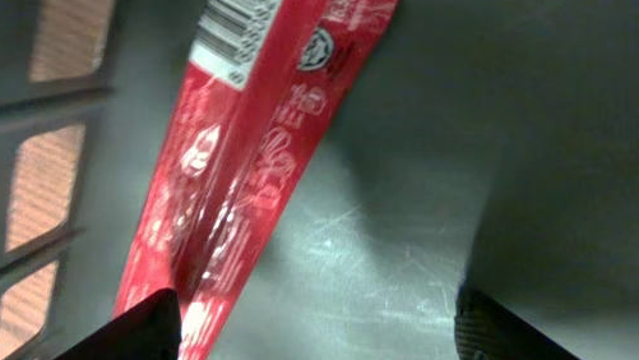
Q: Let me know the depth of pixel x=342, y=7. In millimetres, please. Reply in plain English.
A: Pixel x=342, y=7 lies at roughly 76 mm from the camera.
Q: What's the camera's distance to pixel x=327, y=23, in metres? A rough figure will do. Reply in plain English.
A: Pixel x=327, y=23 has a depth from the camera of 0.08 m.
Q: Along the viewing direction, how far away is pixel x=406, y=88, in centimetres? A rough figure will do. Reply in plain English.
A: In camera coordinates, pixel x=406, y=88 has a depth of 9 cm.
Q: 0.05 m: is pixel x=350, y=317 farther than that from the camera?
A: Yes.
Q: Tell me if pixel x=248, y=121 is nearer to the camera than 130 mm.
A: Yes.
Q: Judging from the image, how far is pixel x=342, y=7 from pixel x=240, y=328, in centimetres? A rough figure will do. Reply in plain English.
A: The 3D distance between pixel x=342, y=7 and pixel x=240, y=328 comes to 9 cm.
